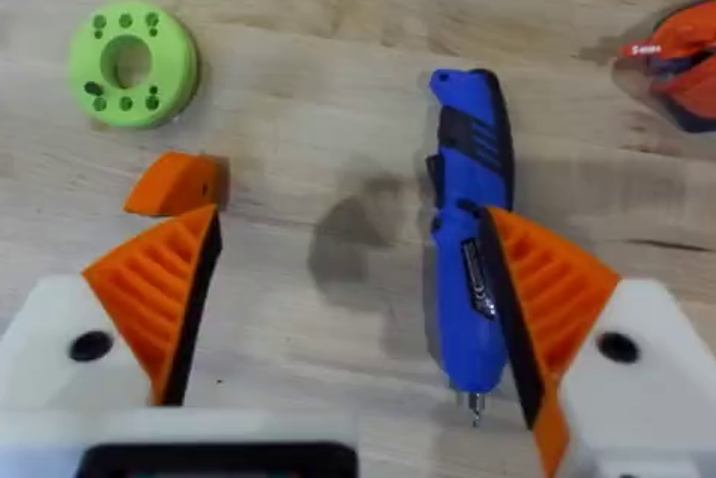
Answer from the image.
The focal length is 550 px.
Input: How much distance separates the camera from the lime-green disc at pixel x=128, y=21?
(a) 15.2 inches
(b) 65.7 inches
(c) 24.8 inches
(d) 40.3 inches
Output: a
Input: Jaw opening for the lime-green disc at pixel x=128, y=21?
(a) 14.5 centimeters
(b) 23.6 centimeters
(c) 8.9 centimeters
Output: c
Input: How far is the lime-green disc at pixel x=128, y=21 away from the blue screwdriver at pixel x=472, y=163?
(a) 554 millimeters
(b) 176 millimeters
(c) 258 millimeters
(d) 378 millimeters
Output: c
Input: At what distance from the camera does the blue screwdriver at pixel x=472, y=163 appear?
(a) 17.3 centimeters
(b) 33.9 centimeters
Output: b
